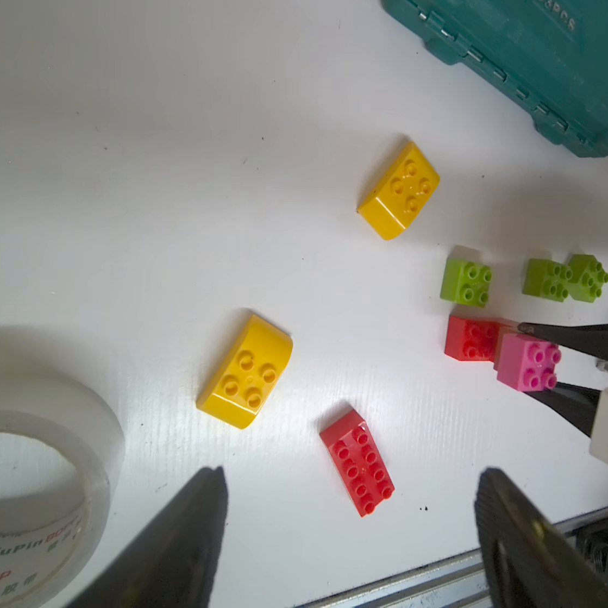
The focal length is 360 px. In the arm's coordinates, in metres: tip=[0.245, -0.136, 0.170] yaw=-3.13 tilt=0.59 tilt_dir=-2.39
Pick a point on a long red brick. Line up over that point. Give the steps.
Long red brick: at (355, 474)
Where the gripper would land: (249, 353)
Error right in the image ≈ 0.070 m
Error up in the image ≈ -0.089 m
Image right, in the arm's axes = (cos(yaw), sin(yaw)) = (cos(-3.13), sin(-3.13)) = (-1.000, -0.012)
Image up, in the arm's axes = (-sin(yaw), cos(yaw)) = (0.012, -1.000)
Move = error right × image right + error up × image up = 0.070 × (-1.000, -0.012) + (-0.089) × (0.012, -1.000) = (-0.071, 0.088) m
New position = tip + move = (0.245, -0.136) + (-0.071, 0.088) = (0.174, -0.048) m
Length of the move = √((-0.071)² + 0.088²) = 0.113 m
Lined up to begin with (within 0.02 m)? 0.113 ≥ 0.02, so no
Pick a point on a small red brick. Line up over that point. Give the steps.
Small red brick: at (472, 337)
Where the gripper would land: (249, 353)
Error right in the image ≈ 0.170 m
Error up in the image ≈ -0.007 m (measured parallel to the ground, though from here the point appears above the landing spot)
Image right, in the arm's axes = (cos(yaw), sin(yaw)) = (cos(-3.13), sin(-3.13)) = (-1.000, -0.012)
Image up, in the arm's axes = (-sin(yaw), cos(yaw)) = (0.012, -1.000)
Move = error right × image right + error up × image up = 0.170 × (-1.000, -0.012) + (-0.007) × (0.012, -1.000) = (-0.170, 0.005) m
New position = tip + move = (0.245, -0.136) + (-0.170, 0.005) = (0.075, -0.131) m
Length of the move = √((-0.170)² + 0.005²) = 0.170 m
Lined up to begin with (within 0.02 m)? 0.170 ≥ 0.02, so no
